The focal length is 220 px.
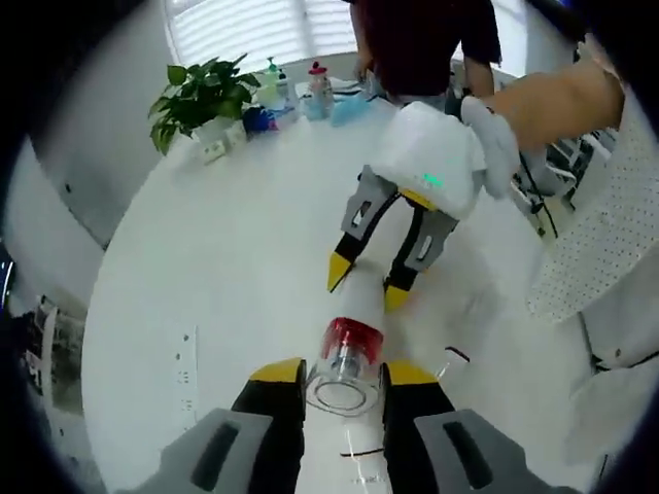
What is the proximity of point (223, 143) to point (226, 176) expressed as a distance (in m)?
0.171

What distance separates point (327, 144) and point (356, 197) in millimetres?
368

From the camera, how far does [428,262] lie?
18.3 centimetres

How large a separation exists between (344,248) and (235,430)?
169 millimetres

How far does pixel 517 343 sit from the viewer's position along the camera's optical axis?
0.185 metres

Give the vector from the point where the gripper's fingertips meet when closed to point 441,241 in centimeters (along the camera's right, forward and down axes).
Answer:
(9.0, 4.8, -6.7)

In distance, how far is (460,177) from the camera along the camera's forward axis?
95 mm

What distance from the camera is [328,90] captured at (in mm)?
611

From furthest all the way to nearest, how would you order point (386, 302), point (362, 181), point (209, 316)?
1. point (209, 316)
2. point (386, 302)
3. point (362, 181)

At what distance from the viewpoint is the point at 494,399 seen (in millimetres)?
158

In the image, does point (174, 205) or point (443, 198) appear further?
point (174, 205)

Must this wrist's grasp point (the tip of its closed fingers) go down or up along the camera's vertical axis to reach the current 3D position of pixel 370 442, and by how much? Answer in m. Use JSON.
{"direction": "down", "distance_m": 0.130}

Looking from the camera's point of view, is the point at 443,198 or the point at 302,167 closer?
the point at 443,198

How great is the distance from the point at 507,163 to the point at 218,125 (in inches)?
27.61

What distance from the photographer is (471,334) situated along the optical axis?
20.6cm

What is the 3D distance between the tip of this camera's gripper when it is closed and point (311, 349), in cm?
11.7

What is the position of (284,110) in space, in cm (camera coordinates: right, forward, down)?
(-17.4, 56.6, -48.6)

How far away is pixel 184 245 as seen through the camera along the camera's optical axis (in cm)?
35.5

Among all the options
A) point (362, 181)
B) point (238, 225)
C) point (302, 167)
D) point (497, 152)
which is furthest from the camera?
point (302, 167)

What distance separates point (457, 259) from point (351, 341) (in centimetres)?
22.0

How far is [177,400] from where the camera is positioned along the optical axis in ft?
0.646

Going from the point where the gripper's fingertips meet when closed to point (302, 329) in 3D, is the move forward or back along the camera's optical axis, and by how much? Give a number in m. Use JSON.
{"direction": "forward", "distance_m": 0.117}

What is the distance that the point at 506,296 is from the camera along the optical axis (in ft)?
0.718

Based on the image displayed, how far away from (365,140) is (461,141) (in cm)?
42.7

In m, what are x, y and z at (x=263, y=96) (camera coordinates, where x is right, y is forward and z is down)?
(-0.317, 0.679, -0.691)

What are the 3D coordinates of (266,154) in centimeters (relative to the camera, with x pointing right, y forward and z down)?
(-18.6, 49.1, -27.3)

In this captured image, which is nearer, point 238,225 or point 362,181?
point 362,181
